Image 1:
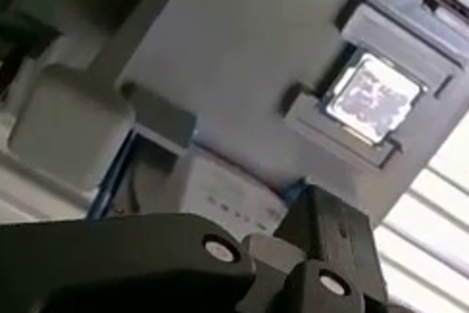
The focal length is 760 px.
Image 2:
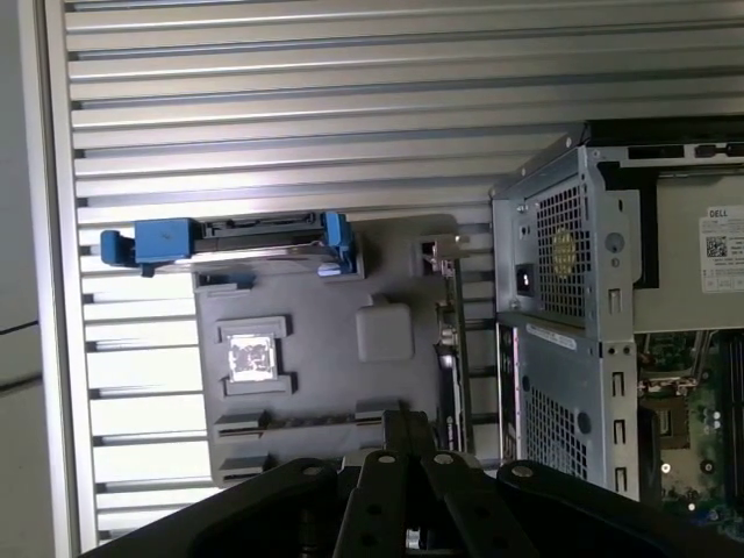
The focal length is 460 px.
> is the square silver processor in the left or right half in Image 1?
Right.
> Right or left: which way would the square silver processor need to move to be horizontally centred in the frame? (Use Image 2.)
Right.
